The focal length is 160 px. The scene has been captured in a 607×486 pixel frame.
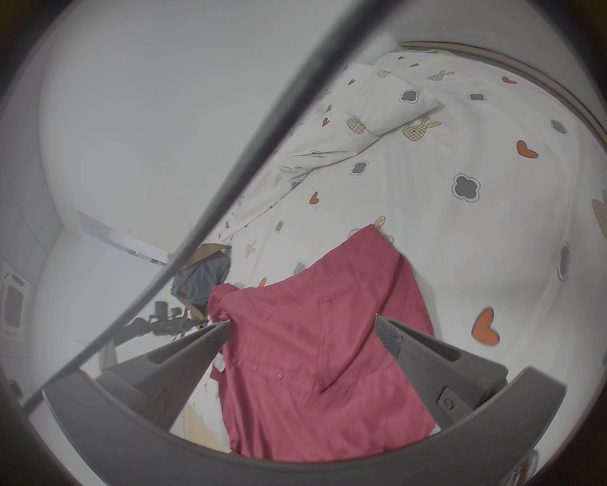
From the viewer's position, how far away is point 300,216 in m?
0.441

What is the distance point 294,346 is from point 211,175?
1.193 meters

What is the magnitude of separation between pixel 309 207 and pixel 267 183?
0.780 ft

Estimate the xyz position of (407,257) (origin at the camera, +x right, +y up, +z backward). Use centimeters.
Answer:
(15.0, -2.1, -21.1)

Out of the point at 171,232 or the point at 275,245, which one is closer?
the point at 275,245

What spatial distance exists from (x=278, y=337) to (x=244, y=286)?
10.24 inches

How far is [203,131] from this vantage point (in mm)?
779

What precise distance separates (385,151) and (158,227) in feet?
6.815

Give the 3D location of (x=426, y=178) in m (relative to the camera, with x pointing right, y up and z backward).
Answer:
(0.206, 0.106, -0.223)

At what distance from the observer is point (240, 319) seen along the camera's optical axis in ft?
1.380

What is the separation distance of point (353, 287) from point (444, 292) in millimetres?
132

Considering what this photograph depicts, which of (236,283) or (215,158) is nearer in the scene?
(236,283)

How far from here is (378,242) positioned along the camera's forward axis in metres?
0.247

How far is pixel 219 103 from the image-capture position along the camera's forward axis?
0.667m

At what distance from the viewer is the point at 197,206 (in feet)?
4.088

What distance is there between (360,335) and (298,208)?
1.168ft

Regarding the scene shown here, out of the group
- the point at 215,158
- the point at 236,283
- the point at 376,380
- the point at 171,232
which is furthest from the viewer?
the point at 171,232

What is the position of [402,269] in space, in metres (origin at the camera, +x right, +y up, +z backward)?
(0.139, -0.037, -0.204)

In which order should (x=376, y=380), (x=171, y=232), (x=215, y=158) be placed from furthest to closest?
(x=171, y=232), (x=215, y=158), (x=376, y=380)

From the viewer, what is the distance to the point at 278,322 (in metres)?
0.324

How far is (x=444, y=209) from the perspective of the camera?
0.189 meters

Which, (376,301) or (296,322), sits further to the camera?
(296,322)

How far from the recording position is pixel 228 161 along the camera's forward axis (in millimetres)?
960
